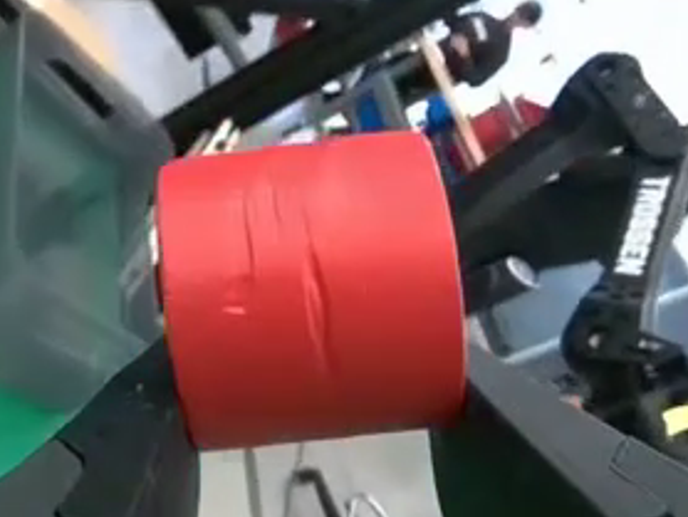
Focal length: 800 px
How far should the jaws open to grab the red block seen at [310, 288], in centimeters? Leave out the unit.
3.1
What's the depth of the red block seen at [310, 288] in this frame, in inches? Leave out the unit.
3.2
